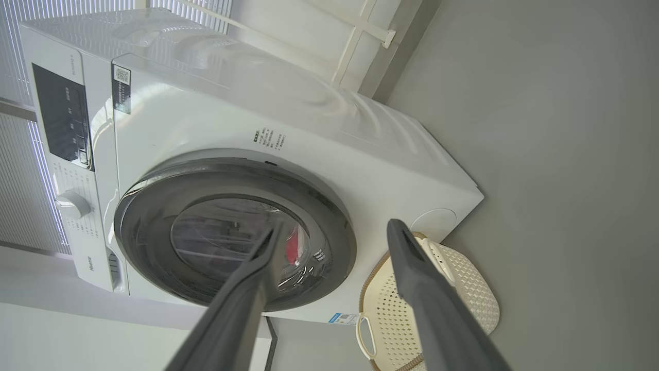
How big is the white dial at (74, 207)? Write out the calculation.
Real span: about 5.4 cm
Endpoints: (65, 191), (80, 218)
Span in the image = sqrt((80 - 65)^2 + (218 - 191)^2) = 31 px
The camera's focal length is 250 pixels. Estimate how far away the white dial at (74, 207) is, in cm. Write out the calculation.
Depth = focal length * real span / span in the image = 250 * 5.4 / 31 = 43.5 cm
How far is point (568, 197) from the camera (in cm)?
41.3
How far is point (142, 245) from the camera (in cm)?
49.4
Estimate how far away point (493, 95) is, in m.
0.62
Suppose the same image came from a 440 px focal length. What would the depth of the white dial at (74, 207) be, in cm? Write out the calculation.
Depth = focal length * real span / span in the image = 440 * 5.4 / 31 = 76.6 cm
